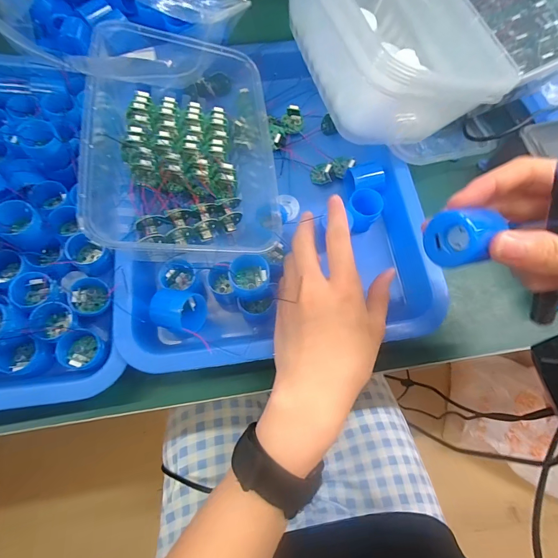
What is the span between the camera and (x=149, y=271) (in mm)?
280

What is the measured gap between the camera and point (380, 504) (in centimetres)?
35.9

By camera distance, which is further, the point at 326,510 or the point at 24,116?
the point at 326,510

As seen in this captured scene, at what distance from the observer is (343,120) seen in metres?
0.287

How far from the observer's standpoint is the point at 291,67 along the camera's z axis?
1.227 ft

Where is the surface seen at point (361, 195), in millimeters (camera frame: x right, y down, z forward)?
(76, -78, 311)

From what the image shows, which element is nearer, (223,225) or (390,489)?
(223,225)

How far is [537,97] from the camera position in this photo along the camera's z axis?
340mm

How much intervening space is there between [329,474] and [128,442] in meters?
1.374

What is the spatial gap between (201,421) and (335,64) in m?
0.379

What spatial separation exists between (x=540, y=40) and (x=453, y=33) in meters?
0.082

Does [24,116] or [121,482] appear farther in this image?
[121,482]

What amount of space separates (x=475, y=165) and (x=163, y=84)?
1.082 ft

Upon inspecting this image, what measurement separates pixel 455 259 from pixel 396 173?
163 mm

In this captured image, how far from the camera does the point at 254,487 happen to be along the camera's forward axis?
201 mm

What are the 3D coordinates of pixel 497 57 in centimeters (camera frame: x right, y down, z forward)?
(17.5, -17.7, 26.9)

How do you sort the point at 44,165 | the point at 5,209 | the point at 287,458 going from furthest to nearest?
the point at 44,165 > the point at 5,209 > the point at 287,458

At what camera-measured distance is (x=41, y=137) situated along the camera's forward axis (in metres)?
0.293

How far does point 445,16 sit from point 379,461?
0.454 m

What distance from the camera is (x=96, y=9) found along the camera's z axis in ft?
1.118

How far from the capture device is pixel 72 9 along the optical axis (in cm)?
34.9

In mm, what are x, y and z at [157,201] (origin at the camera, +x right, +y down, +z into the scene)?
(-107, -68, 295)

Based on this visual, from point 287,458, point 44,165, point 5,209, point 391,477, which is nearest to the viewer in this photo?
point 287,458
